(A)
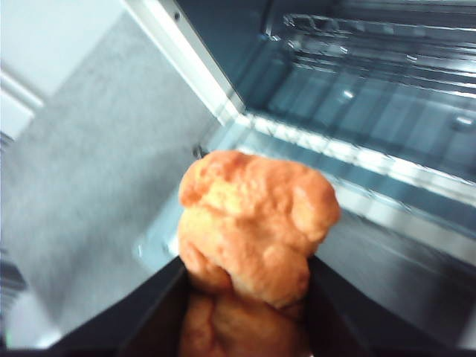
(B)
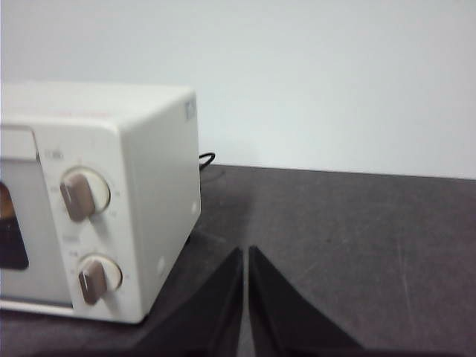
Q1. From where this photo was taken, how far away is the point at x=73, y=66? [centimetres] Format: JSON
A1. {"estimate_cm": 70.4}

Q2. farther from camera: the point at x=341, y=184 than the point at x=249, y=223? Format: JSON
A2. {"estimate": true}

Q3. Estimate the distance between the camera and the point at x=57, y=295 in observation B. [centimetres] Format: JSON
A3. {"estimate_cm": 29.7}

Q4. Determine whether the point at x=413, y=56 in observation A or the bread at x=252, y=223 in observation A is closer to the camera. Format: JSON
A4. {"estimate": "bread at x=252, y=223 in observation A"}

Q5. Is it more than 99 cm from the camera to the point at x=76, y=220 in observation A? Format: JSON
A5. {"estimate": false}

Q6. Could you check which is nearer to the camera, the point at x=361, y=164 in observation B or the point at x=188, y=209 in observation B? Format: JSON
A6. {"estimate": "point at x=188, y=209 in observation B"}

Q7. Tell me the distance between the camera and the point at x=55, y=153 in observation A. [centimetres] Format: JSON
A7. {"estimate_cm": 58.2}

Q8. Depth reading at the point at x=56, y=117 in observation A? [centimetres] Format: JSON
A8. {"estimate_cm": 64.9}

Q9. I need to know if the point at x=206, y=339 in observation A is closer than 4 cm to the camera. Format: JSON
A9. {"estimate": false}

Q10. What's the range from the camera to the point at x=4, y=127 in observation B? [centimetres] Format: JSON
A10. {"estimate_cm": 23.8}

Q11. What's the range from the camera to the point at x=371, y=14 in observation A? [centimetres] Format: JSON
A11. {"estimate_cm": 34.2}

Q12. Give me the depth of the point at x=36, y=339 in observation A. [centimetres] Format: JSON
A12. {"estimate_cm": 38.8}

